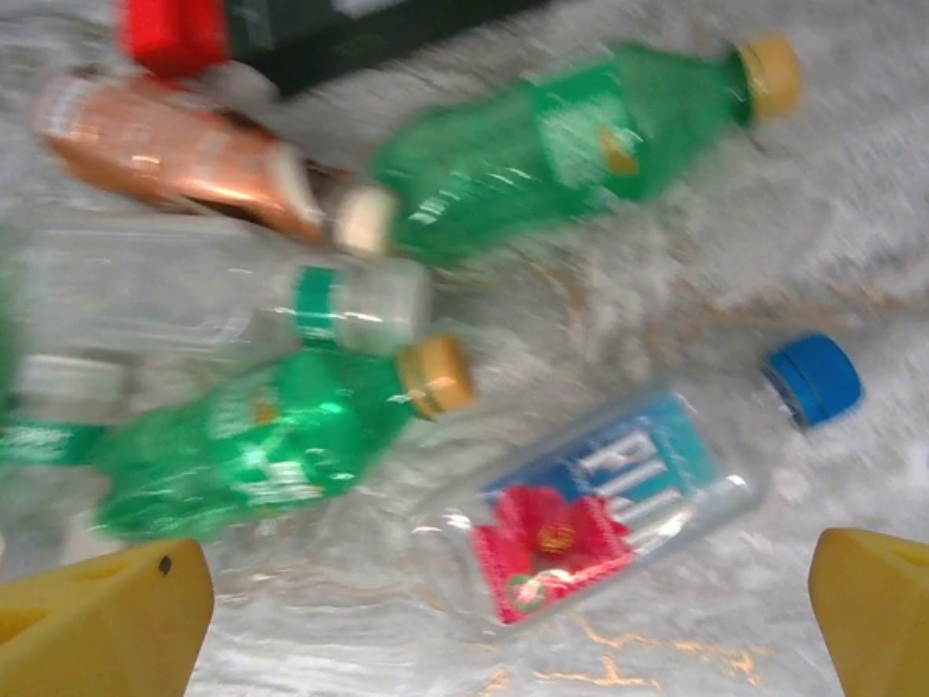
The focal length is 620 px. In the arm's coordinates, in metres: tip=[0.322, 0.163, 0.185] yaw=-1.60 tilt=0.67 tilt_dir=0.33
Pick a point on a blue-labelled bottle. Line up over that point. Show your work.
Blue-labelled bottle: at (620, 499)
Spot straight below the gripper: (600, 498)
Offset right in the picture ≈ 0.007 m
Offset up in the picture ≈ 0.000 m
Picture right, in the arm's axes = (cos(yaw), sin(yaw)) = (cos(-1.60), sin(-1.60)) = (-0.029, -1.000)
Picture up, in the arm's axes = (-sin(yaw), cos(yaw)) = (1.000, -0.029)
Move = offset right × picture right + offset up × picture up = 0.007 × (-0.029, -1.000) + 0.000 × (1.000, -0.029) = (0.000, -0.007) m
Target = tip + move = (0.322, 0.163) + (0.000, -0.007) = (0.322, 0.156) m
Length of the move = √(0.000² + (-0.007)²) = 0.007 m
Lined up before the move (within 0.02 m)? 0.007 < 0.02, so yes
